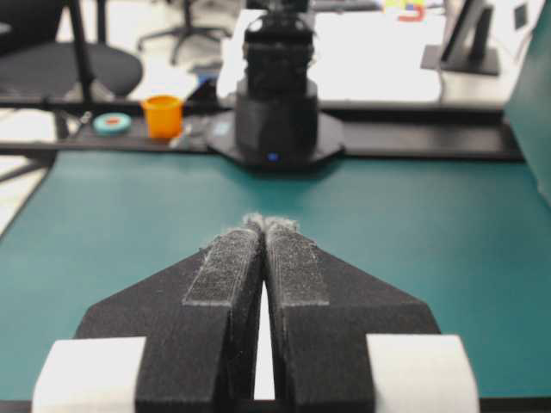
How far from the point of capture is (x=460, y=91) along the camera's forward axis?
3.734 feet

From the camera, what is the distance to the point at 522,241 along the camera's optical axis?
2.179 feet

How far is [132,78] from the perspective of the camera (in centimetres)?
172.0

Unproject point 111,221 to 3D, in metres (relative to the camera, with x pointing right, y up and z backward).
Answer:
(-0.193, -0.008, -0.672)

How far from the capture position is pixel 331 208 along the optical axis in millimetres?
714

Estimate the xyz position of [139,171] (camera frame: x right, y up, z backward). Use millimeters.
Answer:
(-185, 60, -782)

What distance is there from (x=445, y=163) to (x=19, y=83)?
123.1 cm

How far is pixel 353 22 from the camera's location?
156.2 cm

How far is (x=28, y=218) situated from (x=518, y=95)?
70.9 centimetres

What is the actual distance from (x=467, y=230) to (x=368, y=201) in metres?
0.128

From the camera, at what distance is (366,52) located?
1.334 metres

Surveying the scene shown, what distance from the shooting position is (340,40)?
1416mm

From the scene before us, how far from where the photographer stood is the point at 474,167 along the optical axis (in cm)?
82.9

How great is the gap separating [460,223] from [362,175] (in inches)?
6.20

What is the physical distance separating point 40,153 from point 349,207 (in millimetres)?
449

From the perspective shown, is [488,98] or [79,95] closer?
[79,95]

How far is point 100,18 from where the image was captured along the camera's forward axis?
205.7 cm

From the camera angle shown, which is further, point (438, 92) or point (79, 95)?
point (438, 92)

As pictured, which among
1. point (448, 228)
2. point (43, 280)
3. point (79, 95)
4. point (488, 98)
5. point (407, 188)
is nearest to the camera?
point (43, 280)

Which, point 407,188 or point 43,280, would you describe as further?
point 407,188

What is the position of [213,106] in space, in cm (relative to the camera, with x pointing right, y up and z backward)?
(-9.5, 17.5, -90.5)

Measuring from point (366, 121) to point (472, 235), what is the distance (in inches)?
13.19

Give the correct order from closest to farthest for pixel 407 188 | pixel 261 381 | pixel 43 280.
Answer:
pixel 261 381 → pixel 43 280 → pixel 407 188
